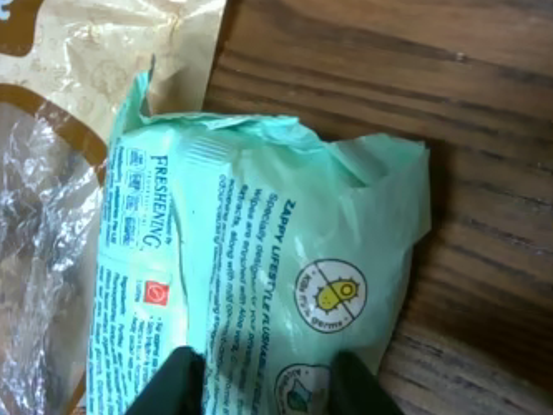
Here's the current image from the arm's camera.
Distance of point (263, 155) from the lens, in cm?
9.7 centimetres.
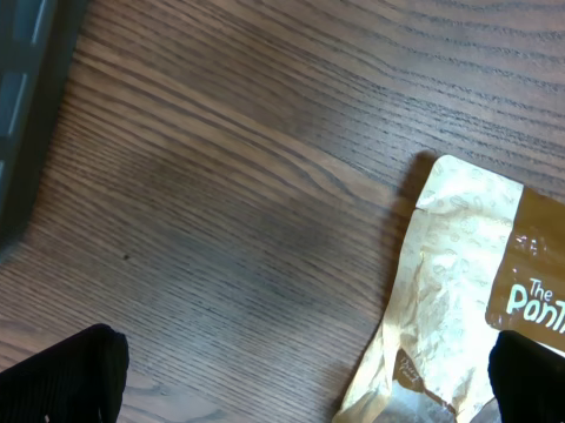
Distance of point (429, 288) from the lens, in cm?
17.3 centimetres.
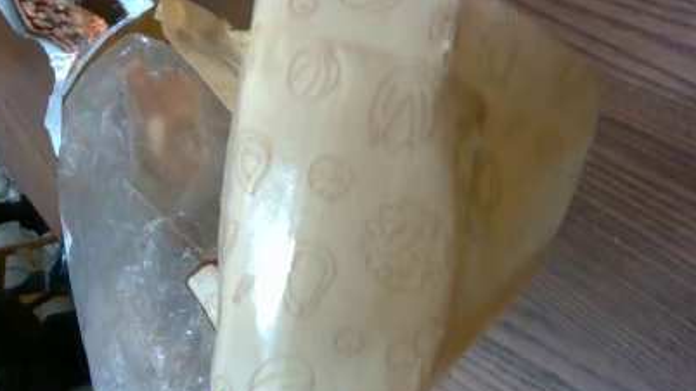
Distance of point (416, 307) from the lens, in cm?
6.7 centimetres.
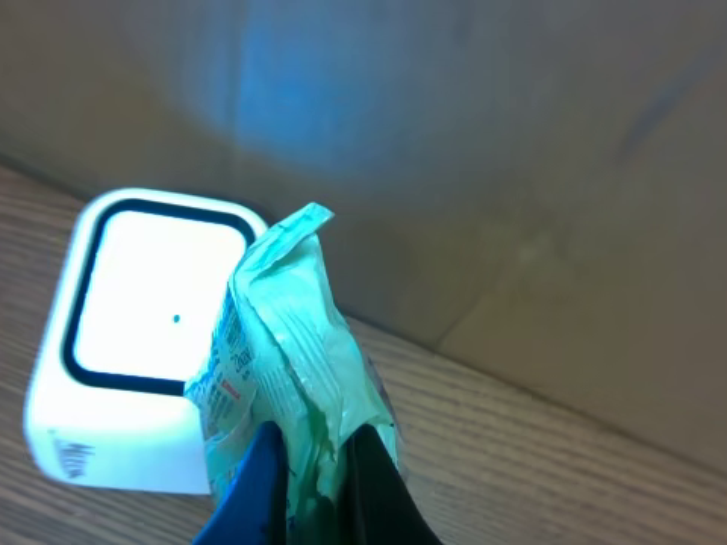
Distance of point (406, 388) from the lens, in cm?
30.4 centimetres.
